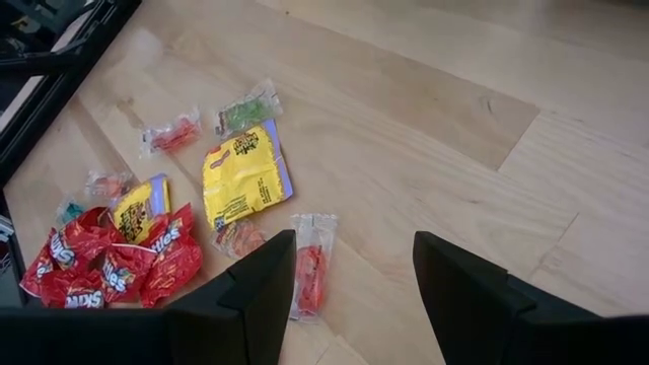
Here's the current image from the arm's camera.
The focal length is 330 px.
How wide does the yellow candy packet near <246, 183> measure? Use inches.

3.0 inches.

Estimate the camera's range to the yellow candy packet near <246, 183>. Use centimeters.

26.7 centimeters.

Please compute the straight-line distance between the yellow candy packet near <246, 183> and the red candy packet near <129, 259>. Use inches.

5.0 inches.

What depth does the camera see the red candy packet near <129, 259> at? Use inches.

11.1 inches.

